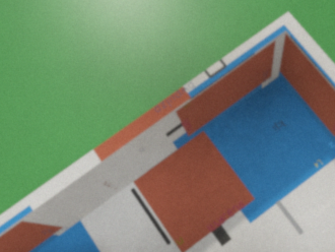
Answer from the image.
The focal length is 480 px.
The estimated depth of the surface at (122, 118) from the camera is twenty-nine centimetres.
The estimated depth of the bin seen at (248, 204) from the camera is twenty-six centimetres.
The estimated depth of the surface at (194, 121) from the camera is twenty-five centimetres.
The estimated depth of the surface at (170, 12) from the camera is thirty centimetres.
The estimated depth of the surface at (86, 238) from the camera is twenty-seven centimetres.
